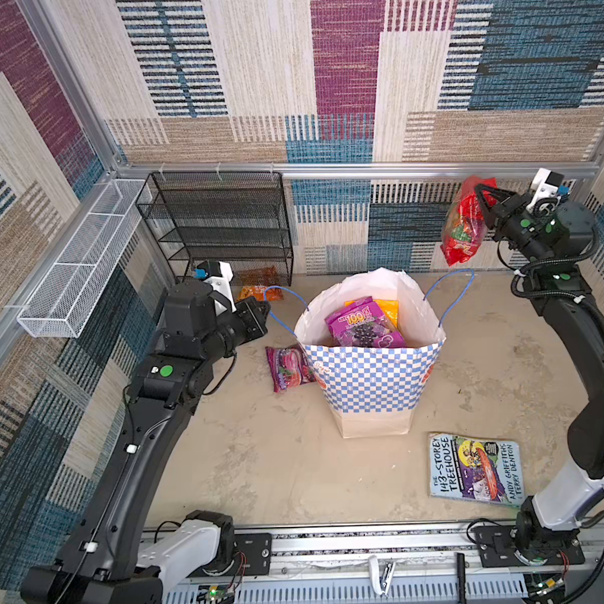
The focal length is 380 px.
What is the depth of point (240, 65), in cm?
79.3
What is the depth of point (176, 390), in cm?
46.2
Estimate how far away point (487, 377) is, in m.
1.004
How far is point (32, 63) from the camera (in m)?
0.717
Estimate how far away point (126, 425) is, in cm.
44.2
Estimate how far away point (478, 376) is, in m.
1.009
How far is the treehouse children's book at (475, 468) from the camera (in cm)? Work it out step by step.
Endpoints: (429, 464), (521, 473)
True size ≈ 19.7 cm
Apparent size = sqrt((521 - 429)^2 + (473 - 464)^2) = 92 px
Depth = focal length * true size / apparent size = 380 * 19.7 / 92 = 81.4 cm
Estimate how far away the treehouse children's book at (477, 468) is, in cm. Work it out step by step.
Endpoints: (474, 500), (480, 436)
True size ≈ 13.3 cm
Apparent size = sqrt((480 - 474)^2 + (500 - 436)^2) = 64 px
Depth = focal length * true size / apparent size = 380 * 13.3 / 64 = 79.0 cm
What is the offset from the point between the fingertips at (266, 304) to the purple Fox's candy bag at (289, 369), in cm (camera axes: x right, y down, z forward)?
0.7, 15.9, 26.6
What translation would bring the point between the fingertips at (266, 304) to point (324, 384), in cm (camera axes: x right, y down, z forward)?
10.5, 16.2, 7.3
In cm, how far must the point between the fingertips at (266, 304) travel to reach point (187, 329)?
22.7
